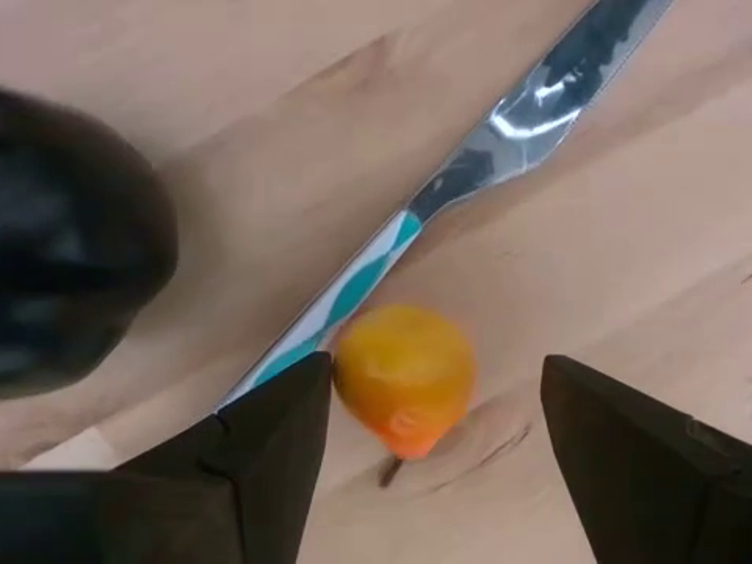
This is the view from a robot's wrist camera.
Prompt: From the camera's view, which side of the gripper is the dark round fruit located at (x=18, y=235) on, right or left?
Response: Left

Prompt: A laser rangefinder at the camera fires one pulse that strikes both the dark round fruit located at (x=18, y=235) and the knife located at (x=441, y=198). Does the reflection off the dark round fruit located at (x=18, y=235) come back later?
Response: No

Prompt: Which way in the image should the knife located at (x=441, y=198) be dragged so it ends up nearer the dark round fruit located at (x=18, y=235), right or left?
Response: Left

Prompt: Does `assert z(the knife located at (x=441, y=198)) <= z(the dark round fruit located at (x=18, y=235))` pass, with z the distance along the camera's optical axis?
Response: No

